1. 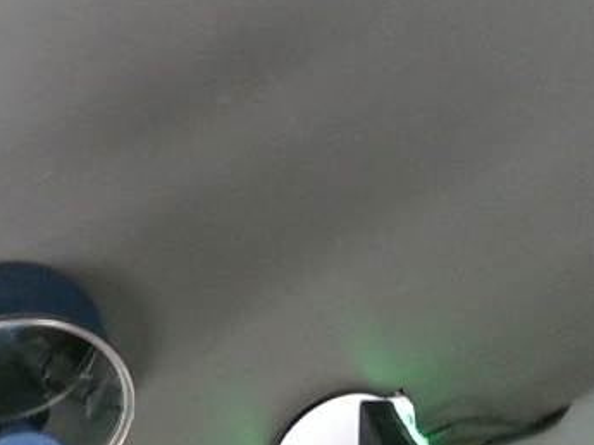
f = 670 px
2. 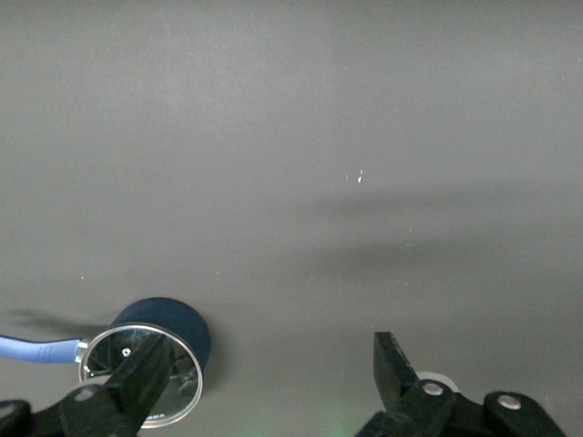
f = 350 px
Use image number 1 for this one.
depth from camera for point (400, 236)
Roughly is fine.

about 65 centimetres

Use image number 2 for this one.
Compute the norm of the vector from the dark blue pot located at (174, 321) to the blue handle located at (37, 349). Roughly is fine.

about 18 centimetres

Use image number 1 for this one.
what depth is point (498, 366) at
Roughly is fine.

about 80 centimetres

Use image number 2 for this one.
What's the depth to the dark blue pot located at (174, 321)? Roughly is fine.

about 51 centimetres

